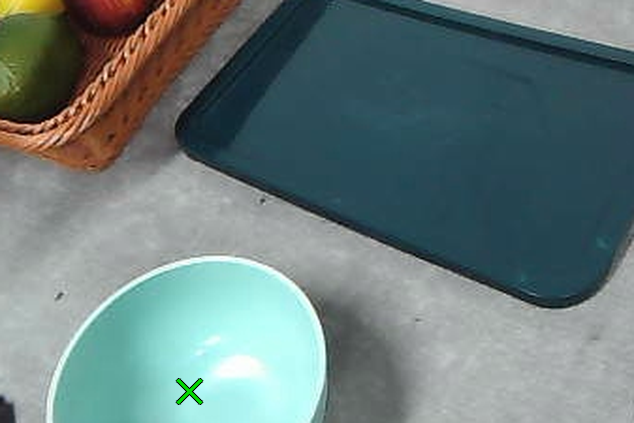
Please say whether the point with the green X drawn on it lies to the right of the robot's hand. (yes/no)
No.
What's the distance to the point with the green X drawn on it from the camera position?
401mm.
